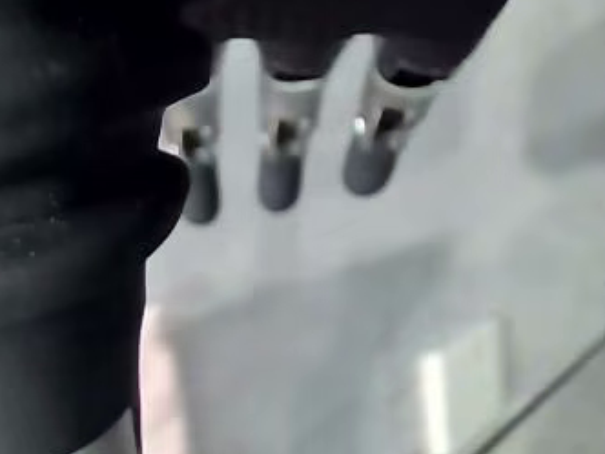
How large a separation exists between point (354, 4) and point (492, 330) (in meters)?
0.454

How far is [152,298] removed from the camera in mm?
260

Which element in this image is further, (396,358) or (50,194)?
(396,358)

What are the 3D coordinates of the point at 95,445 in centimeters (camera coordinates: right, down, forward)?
(-2.7, 2.8, 6.7)

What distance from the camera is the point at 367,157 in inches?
7.56

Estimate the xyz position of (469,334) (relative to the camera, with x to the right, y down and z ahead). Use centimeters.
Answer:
(13.3, 8.8, 46.1)

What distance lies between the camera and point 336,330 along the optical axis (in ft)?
1.159

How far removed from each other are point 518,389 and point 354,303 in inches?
9.65

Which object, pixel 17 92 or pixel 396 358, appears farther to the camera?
pixel 396 358

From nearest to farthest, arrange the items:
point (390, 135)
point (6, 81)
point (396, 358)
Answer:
point (6, 81) → point (390, 135) → point (396, 358)

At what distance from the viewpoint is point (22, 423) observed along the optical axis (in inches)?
2.34

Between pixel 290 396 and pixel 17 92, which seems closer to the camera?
pixel 17 92

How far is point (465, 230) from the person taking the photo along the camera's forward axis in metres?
0.450

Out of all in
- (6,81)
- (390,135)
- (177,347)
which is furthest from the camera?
(177,347)

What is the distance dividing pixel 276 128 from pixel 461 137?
0.309 m

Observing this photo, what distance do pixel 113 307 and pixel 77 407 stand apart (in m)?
0.013

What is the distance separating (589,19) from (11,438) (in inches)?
25.14

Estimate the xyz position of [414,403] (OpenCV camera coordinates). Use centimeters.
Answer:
(8.2, 13.1, 41.5)

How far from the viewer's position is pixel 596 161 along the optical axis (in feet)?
1.996

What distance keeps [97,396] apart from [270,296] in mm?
250

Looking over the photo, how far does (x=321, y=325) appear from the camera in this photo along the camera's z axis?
34.5cm

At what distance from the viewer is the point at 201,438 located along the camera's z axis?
0.284 metres

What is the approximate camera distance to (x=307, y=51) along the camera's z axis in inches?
4.07
